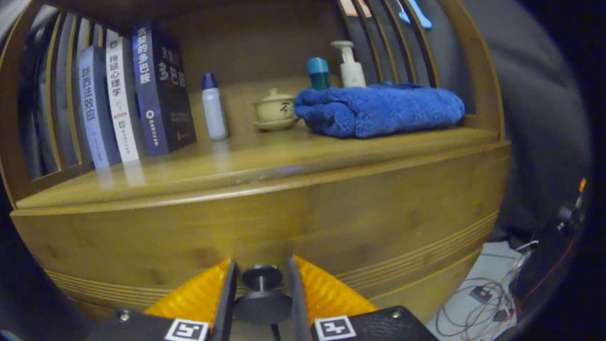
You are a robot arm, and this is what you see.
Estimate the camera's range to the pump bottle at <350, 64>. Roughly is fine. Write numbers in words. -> Thirty-nine centimetres.
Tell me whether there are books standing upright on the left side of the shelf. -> Yes, there are books standing upright on the left side of the shelf.
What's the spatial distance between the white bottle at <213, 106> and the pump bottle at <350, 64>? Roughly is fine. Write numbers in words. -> Twenty-seven centimetres.
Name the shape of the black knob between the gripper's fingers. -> Round, like a disc
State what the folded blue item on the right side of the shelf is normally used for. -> It is a towel, normally used for drying or wiping things.
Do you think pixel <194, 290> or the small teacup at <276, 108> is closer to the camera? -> Pixel <194, 290>.
